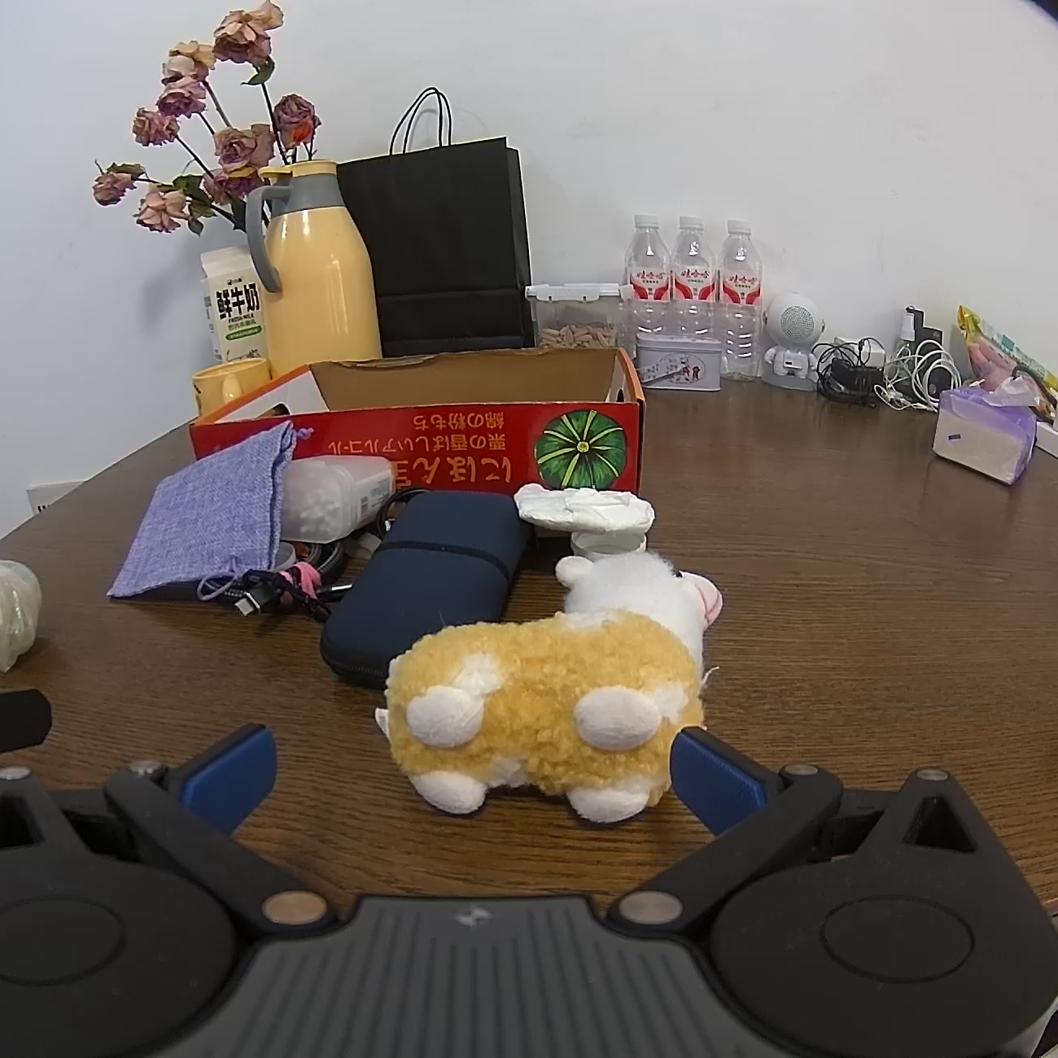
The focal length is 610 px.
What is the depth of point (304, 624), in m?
0.30
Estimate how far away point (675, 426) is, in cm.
55.9
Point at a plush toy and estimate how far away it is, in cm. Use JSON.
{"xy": [576, 703], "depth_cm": 16.7}
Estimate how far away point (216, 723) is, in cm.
24.1
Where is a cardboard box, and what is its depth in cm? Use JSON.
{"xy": [499, 420], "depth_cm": 37.6}
